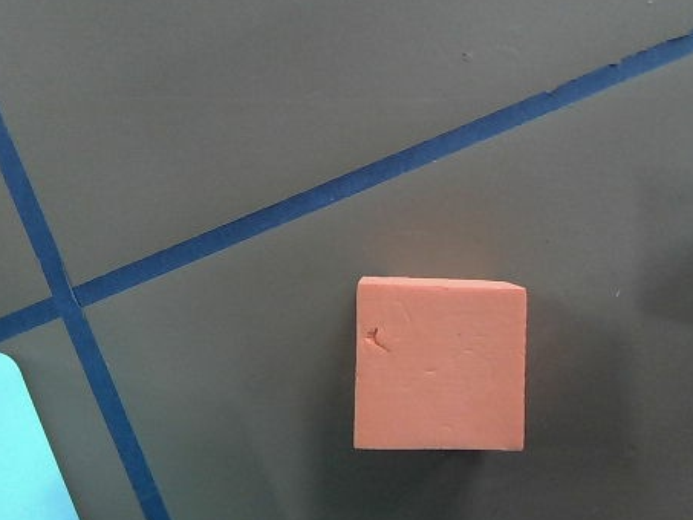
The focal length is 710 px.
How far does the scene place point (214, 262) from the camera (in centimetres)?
32.4

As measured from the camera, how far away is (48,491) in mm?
310

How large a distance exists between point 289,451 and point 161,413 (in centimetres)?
6.0

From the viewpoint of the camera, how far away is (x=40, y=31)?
0.32 m

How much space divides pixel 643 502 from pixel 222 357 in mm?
200

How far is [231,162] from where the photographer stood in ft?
1.06

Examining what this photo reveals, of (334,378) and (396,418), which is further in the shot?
(334,378)

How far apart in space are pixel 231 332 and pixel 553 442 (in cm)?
15.3

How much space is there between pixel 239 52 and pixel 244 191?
0.206 ft

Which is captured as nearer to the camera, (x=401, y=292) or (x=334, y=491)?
(x=401, y=292)

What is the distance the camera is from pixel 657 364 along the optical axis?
0.32 meters

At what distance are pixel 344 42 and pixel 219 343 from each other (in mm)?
147

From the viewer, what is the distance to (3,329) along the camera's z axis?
328 millimetres

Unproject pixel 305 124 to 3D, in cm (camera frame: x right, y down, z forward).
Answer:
(-1.9, -6.1, 32.0)

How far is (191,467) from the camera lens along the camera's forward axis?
0.33m

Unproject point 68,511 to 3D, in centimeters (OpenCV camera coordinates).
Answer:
(-12.0, 10.8, 31.9)

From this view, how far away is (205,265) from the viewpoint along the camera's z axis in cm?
32.4

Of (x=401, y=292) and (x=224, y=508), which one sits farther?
(x=224, y=508)

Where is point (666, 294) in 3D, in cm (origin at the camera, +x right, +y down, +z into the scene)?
(14.5, 1.6, 31.6)

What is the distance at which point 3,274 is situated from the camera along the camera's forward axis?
32.7 cm

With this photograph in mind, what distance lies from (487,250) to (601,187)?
59 mm
